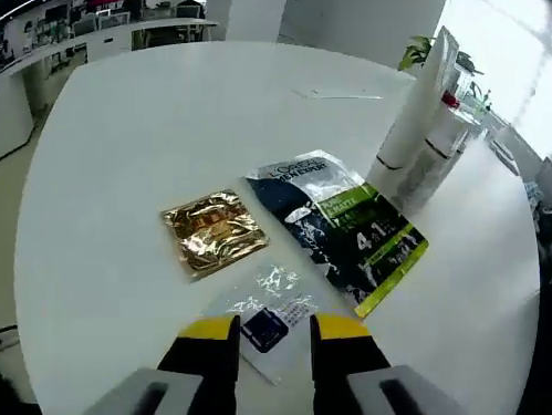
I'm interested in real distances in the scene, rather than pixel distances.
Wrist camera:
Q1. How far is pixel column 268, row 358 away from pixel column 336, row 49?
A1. 314.4 centimeters

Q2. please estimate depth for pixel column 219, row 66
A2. 44.2 centimeters

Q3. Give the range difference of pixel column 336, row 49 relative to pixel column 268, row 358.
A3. 224.7 centimeters

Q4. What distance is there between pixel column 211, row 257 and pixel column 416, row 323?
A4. 16.3 centimeters

